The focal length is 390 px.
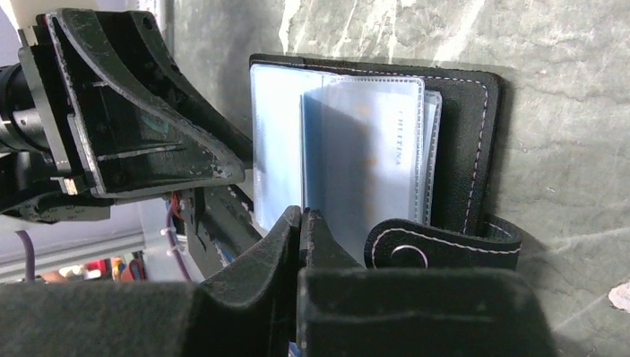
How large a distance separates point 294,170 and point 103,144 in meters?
0.108

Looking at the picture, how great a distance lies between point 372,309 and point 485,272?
0.011 m

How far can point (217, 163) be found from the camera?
0.216 metres

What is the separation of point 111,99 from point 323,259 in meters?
0.176

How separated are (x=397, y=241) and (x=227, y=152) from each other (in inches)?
4.94

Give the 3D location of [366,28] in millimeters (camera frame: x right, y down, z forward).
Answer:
(20, -58, 150)

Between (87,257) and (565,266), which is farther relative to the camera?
(87,257)

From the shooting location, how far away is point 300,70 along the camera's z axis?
0.179 m

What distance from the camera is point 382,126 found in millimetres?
139

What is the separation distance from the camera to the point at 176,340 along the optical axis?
3.2cm

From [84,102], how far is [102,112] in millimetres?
11

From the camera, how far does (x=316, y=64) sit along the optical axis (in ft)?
0.578

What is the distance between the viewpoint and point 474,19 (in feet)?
0.364

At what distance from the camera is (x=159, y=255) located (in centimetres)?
62.1

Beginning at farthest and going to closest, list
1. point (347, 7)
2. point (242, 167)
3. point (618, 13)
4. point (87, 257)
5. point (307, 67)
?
1. point (87, 257)
2. point (242, 167)
3. point (307, 67)
4. point (347, 7)
5. point (618, 13)

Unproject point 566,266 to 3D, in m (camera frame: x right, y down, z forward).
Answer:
(0.066, 0.023, 0.100)

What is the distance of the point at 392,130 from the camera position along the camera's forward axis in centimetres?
13.5

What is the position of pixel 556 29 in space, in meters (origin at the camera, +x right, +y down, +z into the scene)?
(0.059, -0.037, 0.093)

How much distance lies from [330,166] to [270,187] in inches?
2.19

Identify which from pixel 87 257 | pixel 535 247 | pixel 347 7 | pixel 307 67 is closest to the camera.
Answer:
pixel 535 247

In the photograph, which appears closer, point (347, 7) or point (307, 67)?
point (347, 7)

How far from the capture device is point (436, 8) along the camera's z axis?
12.1 centimetres
